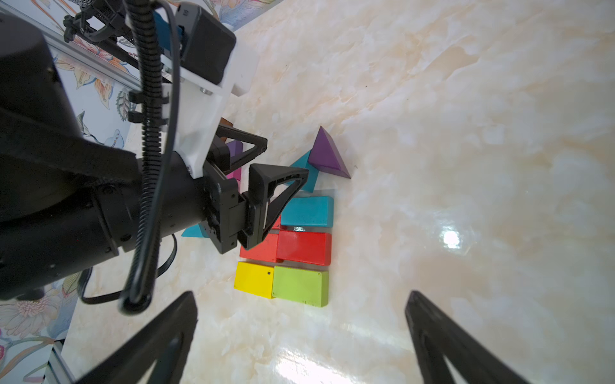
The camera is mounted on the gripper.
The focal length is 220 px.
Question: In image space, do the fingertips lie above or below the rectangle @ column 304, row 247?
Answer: Below.

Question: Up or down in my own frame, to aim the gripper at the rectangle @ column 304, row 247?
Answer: Down.

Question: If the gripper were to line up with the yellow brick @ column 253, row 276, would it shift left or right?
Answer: Left.

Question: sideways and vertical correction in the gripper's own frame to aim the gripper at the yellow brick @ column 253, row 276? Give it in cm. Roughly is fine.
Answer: 6cm to the left; 12cm down.

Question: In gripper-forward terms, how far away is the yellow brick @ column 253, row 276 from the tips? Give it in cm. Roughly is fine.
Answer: 12cm.

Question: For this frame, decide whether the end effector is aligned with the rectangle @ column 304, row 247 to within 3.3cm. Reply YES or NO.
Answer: NO.

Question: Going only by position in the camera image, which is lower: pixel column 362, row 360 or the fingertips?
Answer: Pixel column 362, row 360.

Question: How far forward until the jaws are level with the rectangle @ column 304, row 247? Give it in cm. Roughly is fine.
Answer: 11cm.

